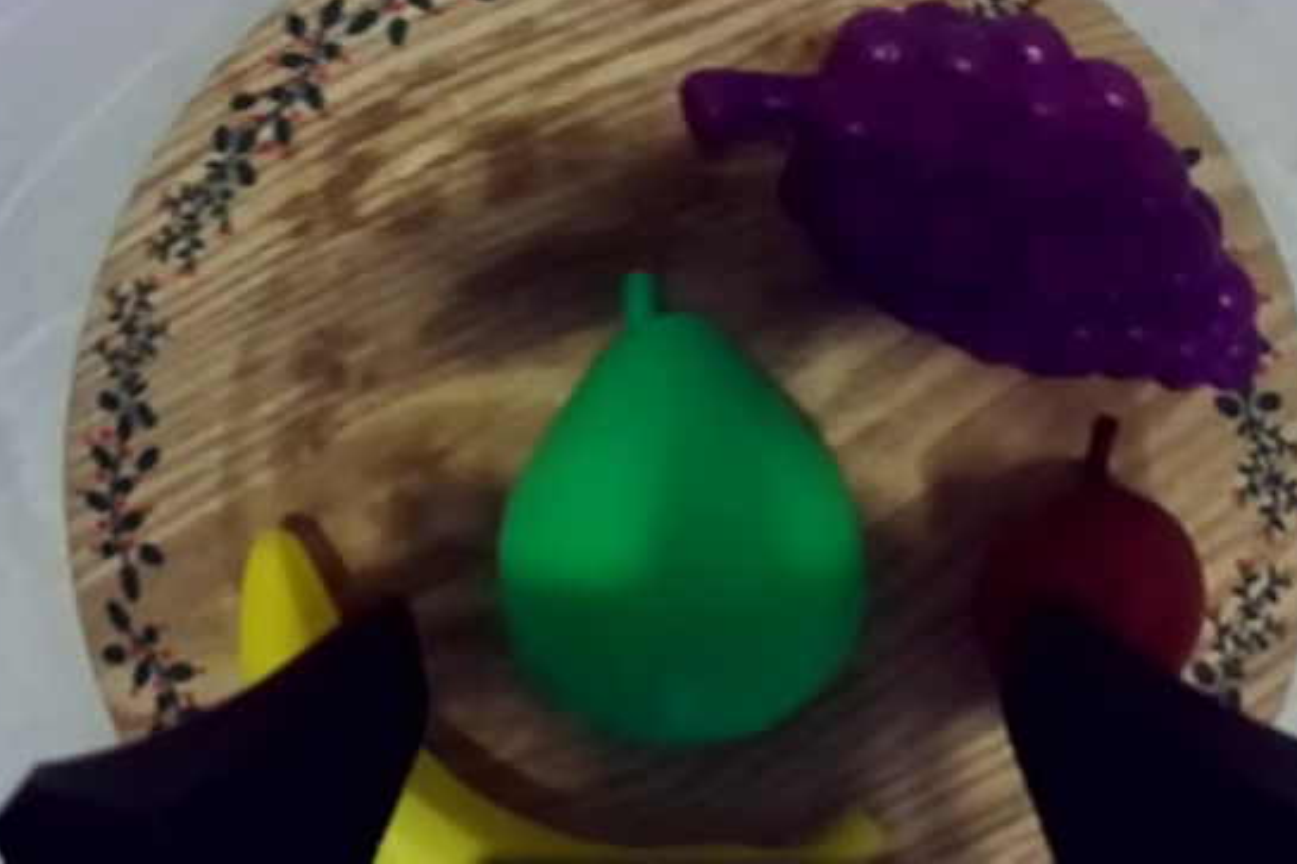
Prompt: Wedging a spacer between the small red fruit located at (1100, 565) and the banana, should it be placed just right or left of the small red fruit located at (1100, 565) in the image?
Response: Left.

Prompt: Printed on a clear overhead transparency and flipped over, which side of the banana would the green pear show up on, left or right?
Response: Left.

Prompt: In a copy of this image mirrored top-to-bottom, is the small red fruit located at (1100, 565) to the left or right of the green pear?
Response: Right.

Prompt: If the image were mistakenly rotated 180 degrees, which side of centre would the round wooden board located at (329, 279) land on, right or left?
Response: Right.

